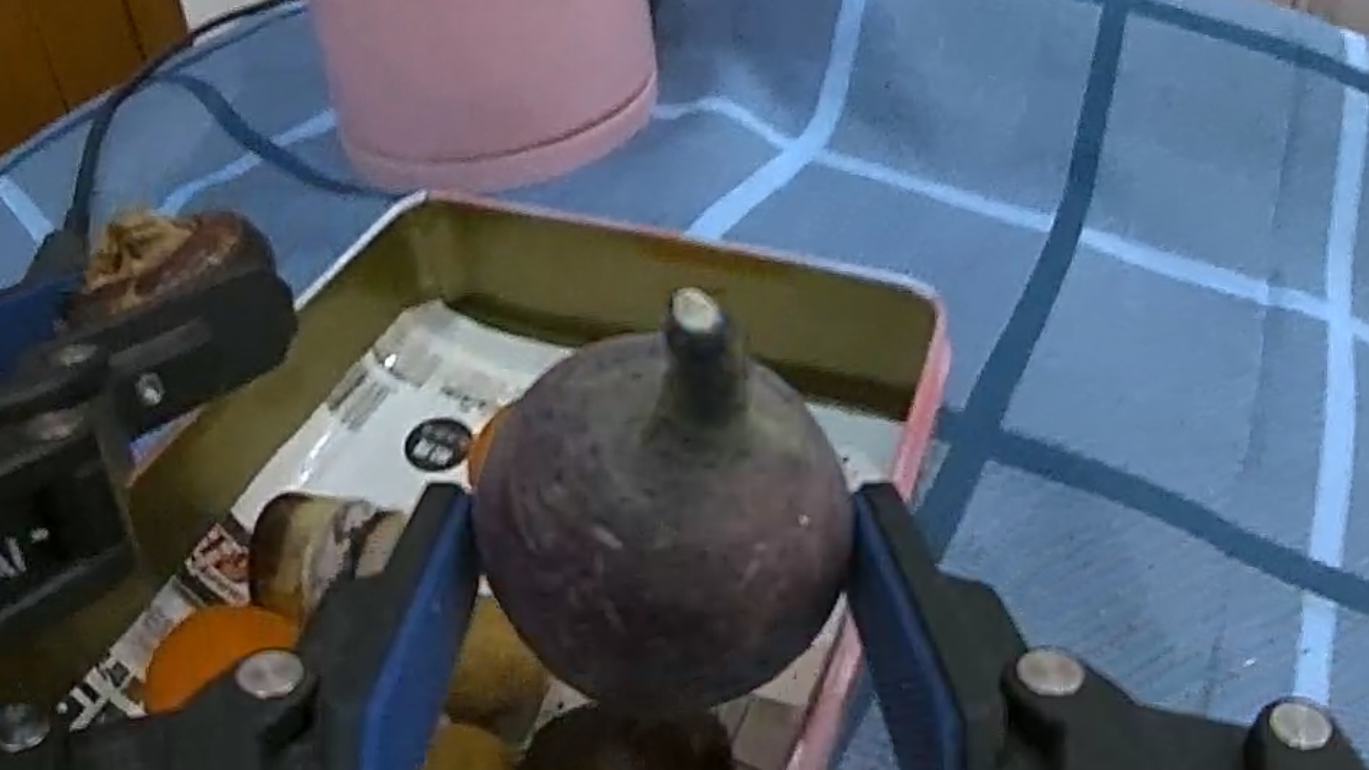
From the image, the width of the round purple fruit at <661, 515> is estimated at 1.8 inches.
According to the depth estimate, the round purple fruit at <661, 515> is 3.7 inches from the camera.
